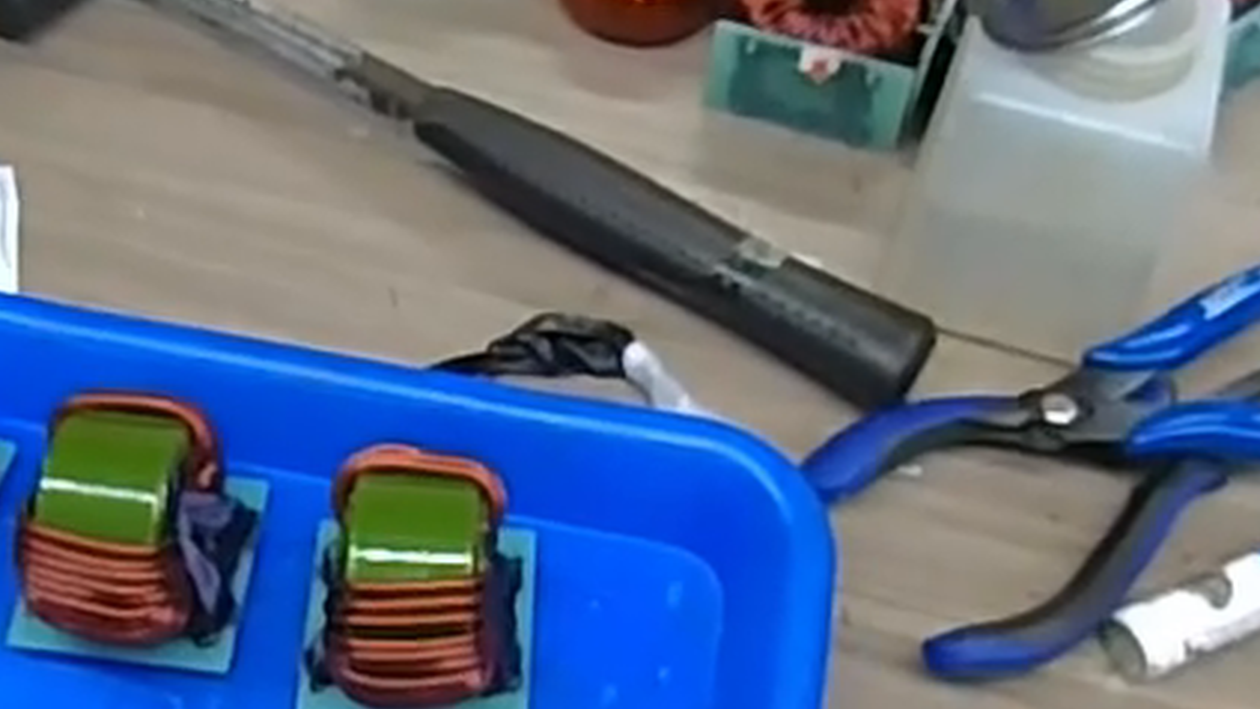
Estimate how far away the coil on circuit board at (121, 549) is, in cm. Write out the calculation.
Opposite edges: (134, 393), (134, 665)
Physical size: about 5.6 cm
Apparent size = 665 - 393 = 272 px
Focal length: about 1730 px
Distance from the camera = focal length * physical size / apparent size = 1730 * 5.6 / 272 = 35.6 cm
